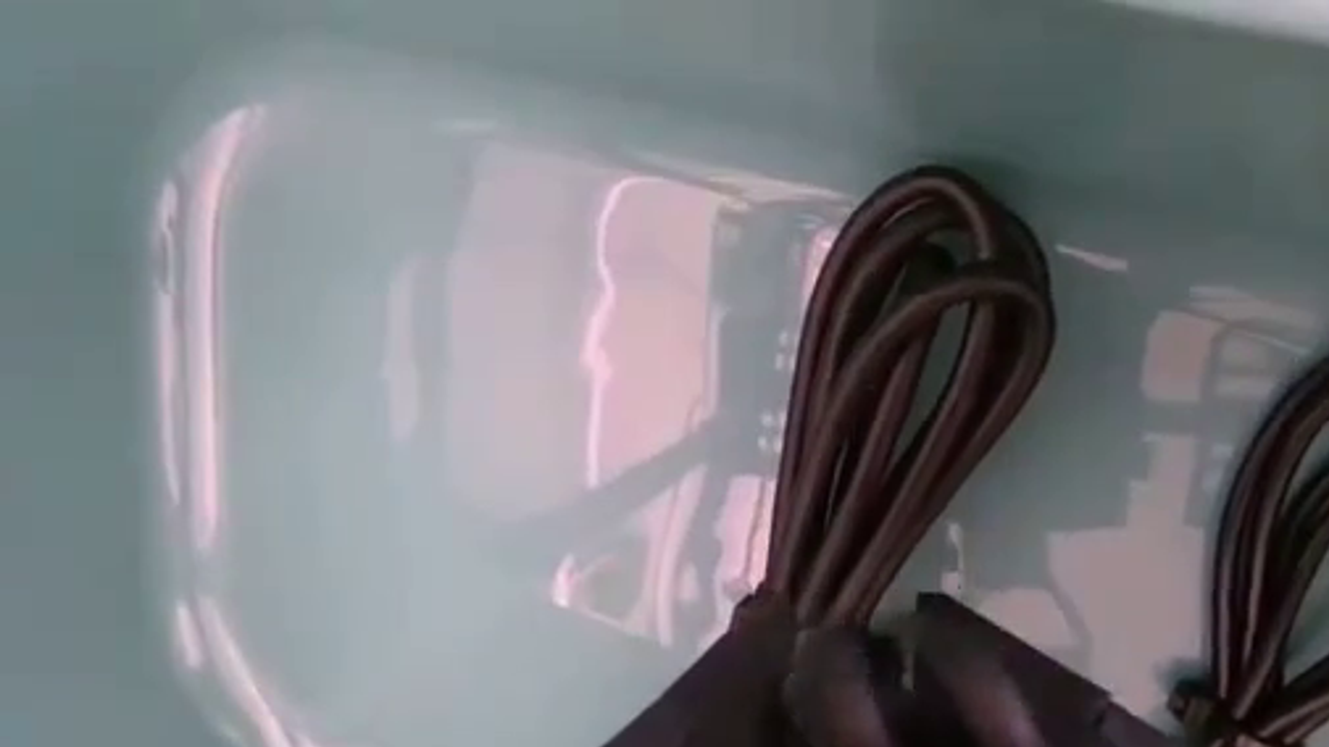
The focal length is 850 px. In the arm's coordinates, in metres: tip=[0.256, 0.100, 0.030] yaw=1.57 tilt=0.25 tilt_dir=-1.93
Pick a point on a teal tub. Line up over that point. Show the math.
Teal tub: pixel (382, 248)
Spot straight below the gripper: (879, 579)
Gap right in the image ~ -0.095 m
Gap up in the image ~ 0.046 m
Image right, in the arm's axes = (cos(yaw), sin(yaw)) = (cos(1.57), sin(1.57)) = (0.001, 1.000)
Image up, in the arm's axes = (-sin(yaw), cos(yaw)) = (-1.000, 0.001)
Move = gap right * image right + gap up * image up = -0.095 * (0.001, 1.000) + 0.046 * (-1.000, 0.001) = (-0.046, -0.095) m
Target = tip + move = (0.256, 0.100) + (-0.046, -0.095) = (0.210, 0.005) m
Distance to move = sqrt((-0.046)**2 + (-0.095)**2) = 0.106 m
Lined up before the move (within 0.02 m)? 0.106 >= 0.02, so no
